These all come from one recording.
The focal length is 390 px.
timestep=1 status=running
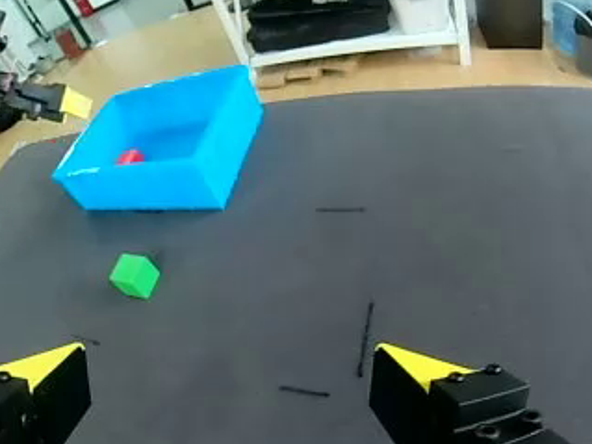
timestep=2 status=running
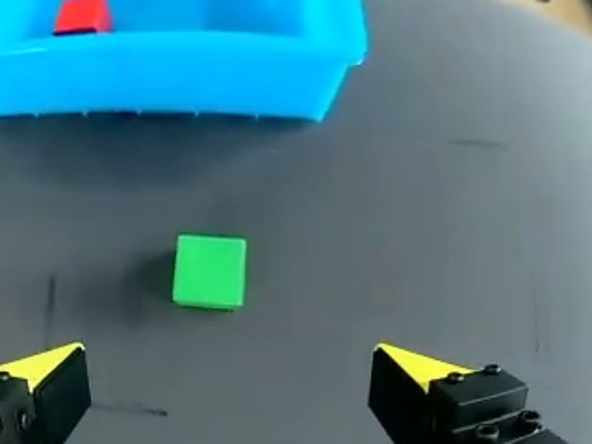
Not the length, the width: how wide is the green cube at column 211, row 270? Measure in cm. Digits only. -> 3.2
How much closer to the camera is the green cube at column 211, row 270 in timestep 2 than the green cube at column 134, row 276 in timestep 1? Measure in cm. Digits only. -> 18.1
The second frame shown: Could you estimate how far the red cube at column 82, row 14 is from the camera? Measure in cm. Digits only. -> 20.7
